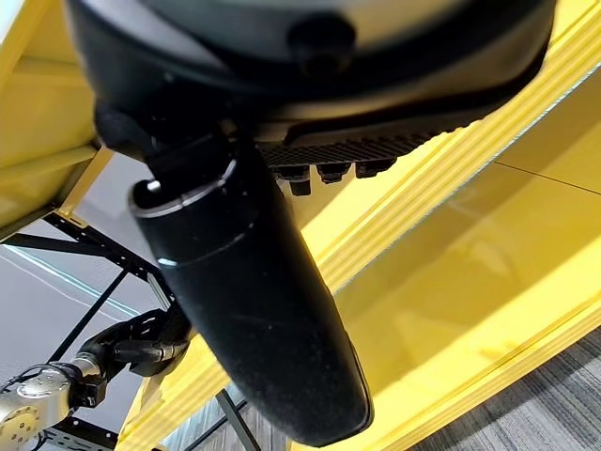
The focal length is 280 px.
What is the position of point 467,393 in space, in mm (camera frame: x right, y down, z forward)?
(254, 240, 429)

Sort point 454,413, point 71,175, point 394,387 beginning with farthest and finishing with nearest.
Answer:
1. point 71,175
2. point 394,387
3. point 454,413

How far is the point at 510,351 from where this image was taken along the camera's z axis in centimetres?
41.9

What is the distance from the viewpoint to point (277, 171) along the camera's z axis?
0.344 ft

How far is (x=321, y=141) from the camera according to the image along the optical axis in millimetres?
66

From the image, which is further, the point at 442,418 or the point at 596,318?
the point at 442,418

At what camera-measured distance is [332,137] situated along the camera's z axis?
0.214 ft

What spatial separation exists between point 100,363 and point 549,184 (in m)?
0.788

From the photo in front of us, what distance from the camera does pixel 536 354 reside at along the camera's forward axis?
1.320ft

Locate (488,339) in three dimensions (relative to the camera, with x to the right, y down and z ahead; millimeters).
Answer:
(300, 166, 449)

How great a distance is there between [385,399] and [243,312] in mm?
565

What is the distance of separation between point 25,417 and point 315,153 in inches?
17.02

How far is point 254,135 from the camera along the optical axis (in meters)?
0.060

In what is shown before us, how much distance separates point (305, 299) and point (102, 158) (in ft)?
2.514

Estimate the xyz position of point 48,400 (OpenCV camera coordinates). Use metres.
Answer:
(-0.283, 0.188, 0.318)

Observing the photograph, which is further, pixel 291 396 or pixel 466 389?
pixel 466 389

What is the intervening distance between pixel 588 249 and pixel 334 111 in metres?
0.554

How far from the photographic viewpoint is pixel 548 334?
1.312ft

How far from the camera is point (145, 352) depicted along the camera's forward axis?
17.41 inches

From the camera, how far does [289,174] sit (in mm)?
113

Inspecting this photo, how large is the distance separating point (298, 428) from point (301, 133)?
3.04 inches

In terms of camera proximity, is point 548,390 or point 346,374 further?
point 548,390

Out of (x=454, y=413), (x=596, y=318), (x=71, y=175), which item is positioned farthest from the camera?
(x=71, y=175)
